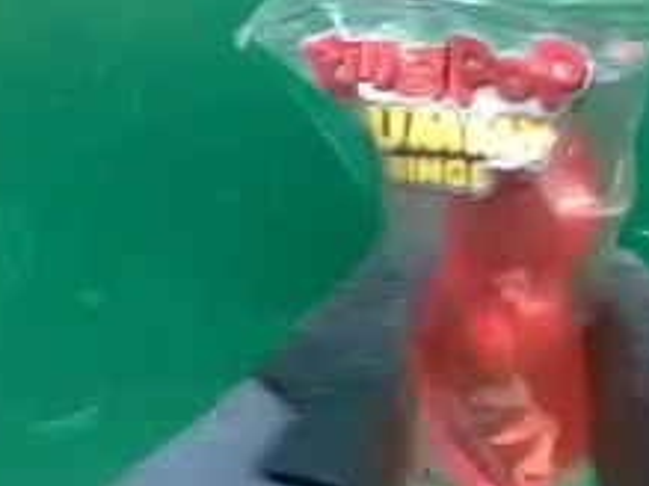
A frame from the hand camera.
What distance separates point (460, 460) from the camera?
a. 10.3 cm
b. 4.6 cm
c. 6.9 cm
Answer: a
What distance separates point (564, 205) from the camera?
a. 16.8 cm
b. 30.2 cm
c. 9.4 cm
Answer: c
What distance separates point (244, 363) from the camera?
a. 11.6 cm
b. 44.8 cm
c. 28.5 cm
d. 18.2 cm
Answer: a
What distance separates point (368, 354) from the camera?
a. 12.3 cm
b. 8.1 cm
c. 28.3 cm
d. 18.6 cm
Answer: b
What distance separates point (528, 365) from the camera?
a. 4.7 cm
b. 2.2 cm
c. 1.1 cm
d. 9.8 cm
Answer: d
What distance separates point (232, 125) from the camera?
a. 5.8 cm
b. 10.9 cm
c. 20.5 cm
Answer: b
